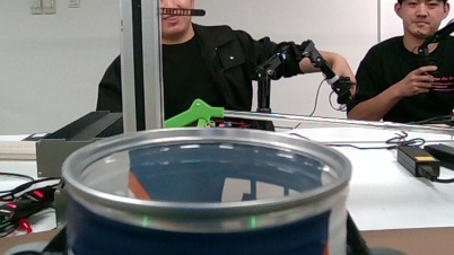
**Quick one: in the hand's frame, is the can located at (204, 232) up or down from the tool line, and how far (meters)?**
0.036 up

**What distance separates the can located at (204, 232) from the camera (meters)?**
0.088

